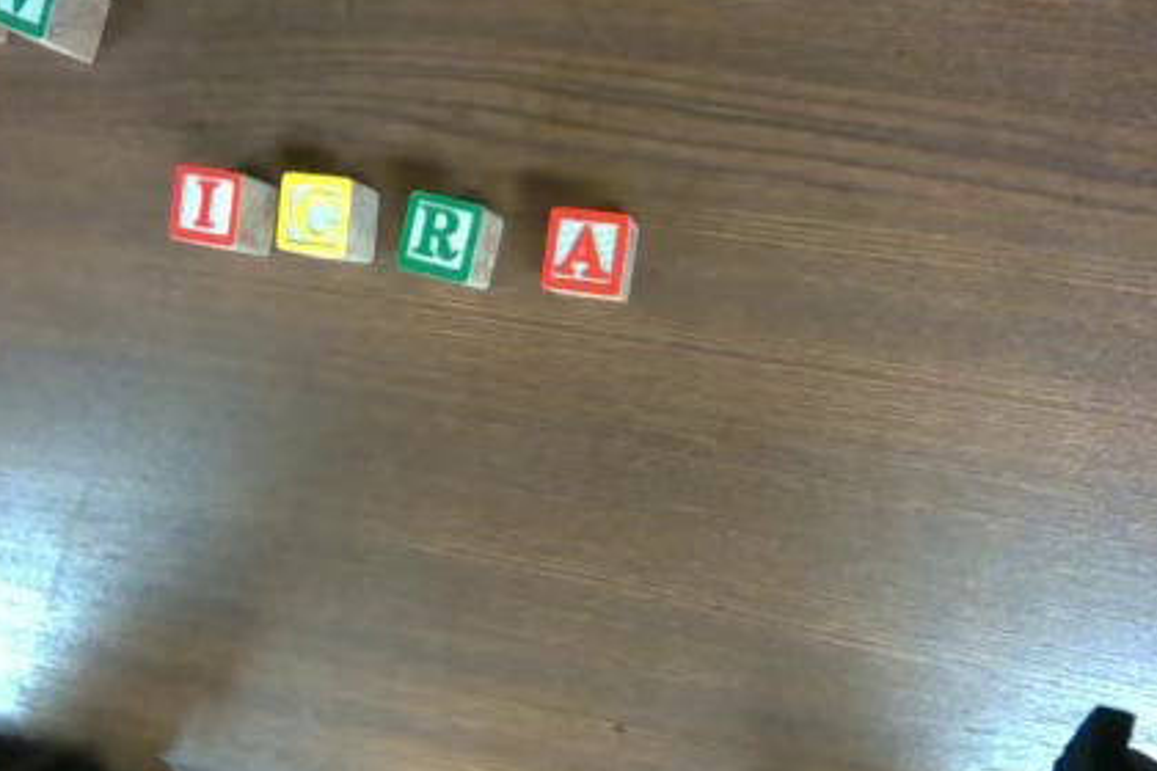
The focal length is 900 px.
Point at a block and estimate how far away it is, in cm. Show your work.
Position in the image: (450, 238)
Edge pixels: (440, 280), (459, 202)
Size in the image = sqrt((459 - 440)^2 + (280 - 202)^2) = 80 px
Actual size ≈ 3.0 cm
Depth = focal length * actual size / size in the image = 900 * 3.0 / 80 = 33.8 cm
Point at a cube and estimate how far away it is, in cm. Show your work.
Position in the image: (329, 210)
Edge pixels: (278, 211), (374, 222)
Size in the image = sqrt((374 - 278)^2 + (222 - 211)^2) = 97 px
Actual size ≈ 3.8 cm
Depth = focal length * actual size / size in the image = 900 * 3.8 / 97 = 35.3 cm
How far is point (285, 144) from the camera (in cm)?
38.4
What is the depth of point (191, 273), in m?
0.401
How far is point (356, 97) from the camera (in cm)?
37.5
